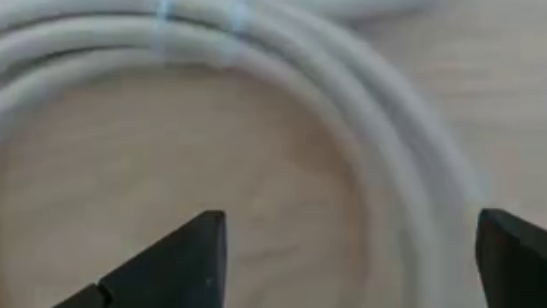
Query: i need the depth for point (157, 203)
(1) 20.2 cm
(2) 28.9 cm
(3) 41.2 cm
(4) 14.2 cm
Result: 4
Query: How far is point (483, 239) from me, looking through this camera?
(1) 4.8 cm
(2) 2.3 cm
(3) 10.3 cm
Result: 3
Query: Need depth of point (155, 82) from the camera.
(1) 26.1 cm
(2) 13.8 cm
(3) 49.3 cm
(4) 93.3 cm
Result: 2
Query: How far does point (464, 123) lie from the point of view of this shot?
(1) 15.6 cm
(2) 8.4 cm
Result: 1
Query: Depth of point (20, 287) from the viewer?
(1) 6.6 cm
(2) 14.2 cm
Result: 2
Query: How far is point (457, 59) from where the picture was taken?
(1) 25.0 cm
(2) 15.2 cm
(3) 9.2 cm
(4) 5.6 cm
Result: 2
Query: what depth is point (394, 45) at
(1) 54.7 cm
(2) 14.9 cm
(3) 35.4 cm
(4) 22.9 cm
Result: 2
